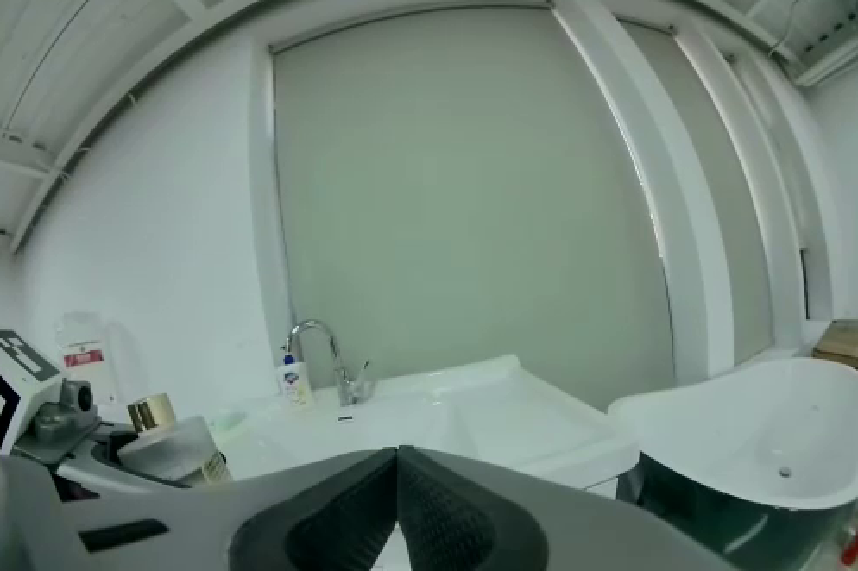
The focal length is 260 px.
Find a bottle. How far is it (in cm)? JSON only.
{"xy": [294, 373], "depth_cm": 74.4}
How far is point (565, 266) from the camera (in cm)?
87.3
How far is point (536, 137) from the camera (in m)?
0.86
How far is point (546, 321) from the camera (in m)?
0.89
